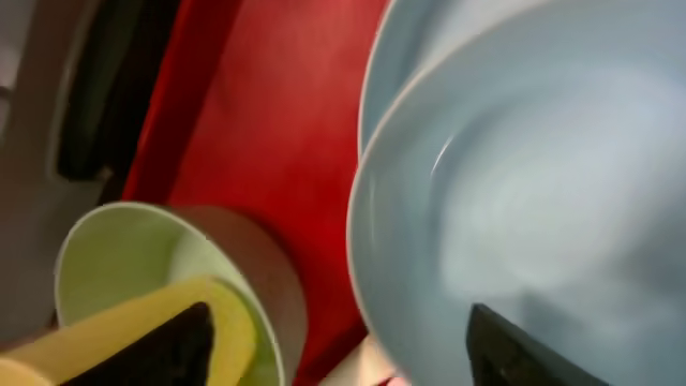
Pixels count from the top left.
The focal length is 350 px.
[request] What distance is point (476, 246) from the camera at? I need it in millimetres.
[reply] around 129 millimeters
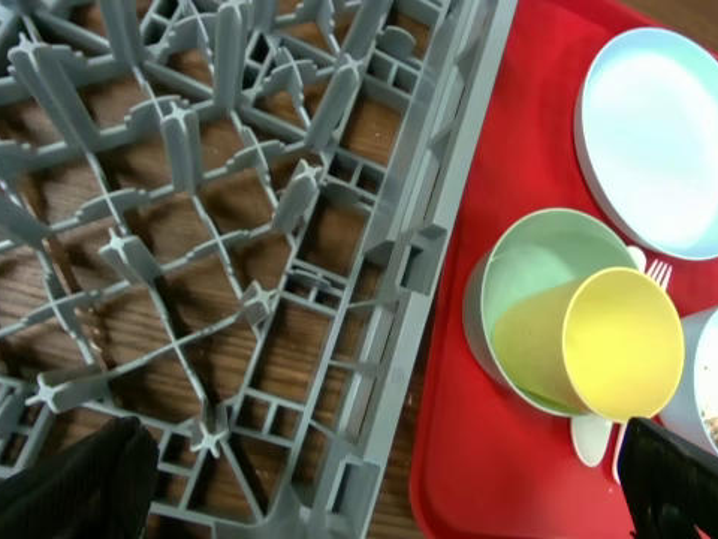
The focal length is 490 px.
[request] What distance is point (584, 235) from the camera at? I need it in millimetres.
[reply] around 292 millimeters
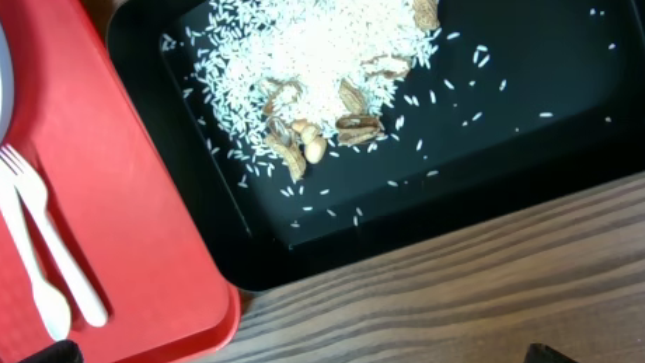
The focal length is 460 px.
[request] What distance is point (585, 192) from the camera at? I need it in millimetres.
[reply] around 226 millimeters
